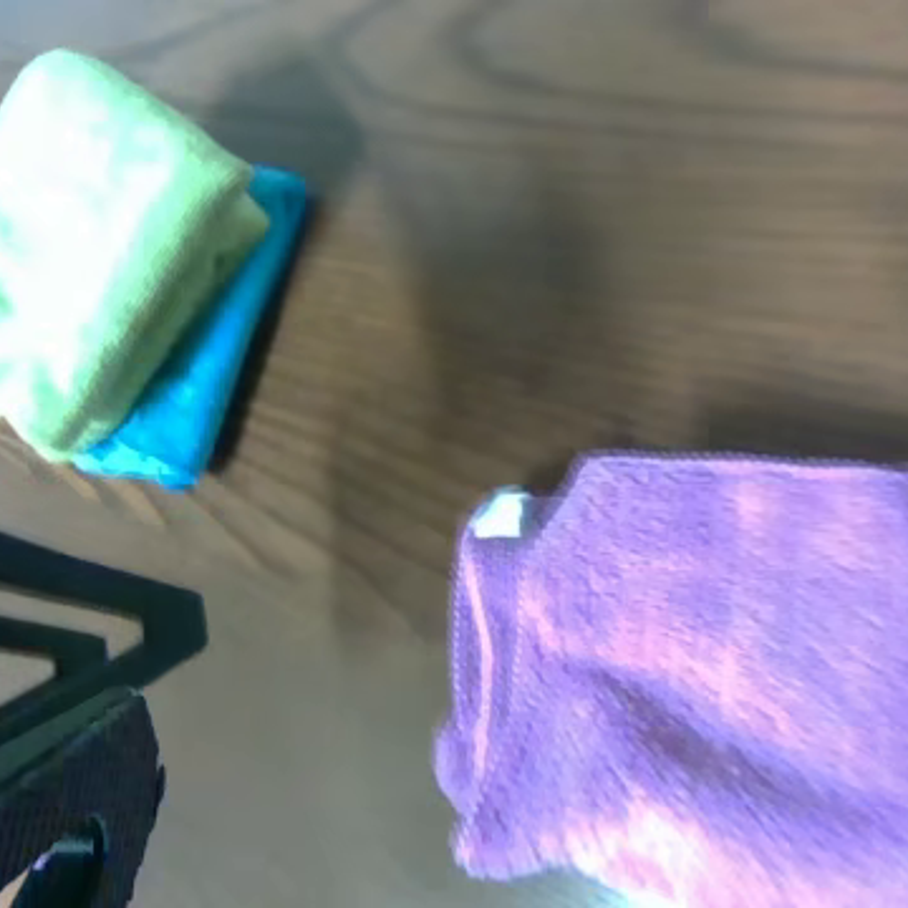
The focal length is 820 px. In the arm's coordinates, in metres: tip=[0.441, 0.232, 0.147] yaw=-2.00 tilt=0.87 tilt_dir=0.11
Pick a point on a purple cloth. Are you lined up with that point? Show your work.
Purple cloth: pixel (730, 629)
Spot straight below the gripper: (792, 723)
Offset right in the picture ≈ -0.014 m
Offset up in the picture ≈ 0.022 m
Picture right, in the arm's axes = (cos(yaw), sin(yaw)) = (cos(-2.00), sin(-2.00)) = (-0.416, -0.909)
Picture up, in the arm's axes = (-sin(yaw), cos(yaw)) = (0.909, -0.416)
Move = offset right * picture right + offset up * picture up = -0.014 * (-0.416, -0.909) + 0.022 * (0.909, -0.416) = (0.026, 0.004) m
Target = tip + move = (0.441, 0.232) + (0.026, 0.004) = (0.467, 0.236) m
Distance to move = sqrt(0.026^2 + 0.004^2) = 0.026 m
Lined up (within 0.02 m)? 0.026 >= 0.02, so no
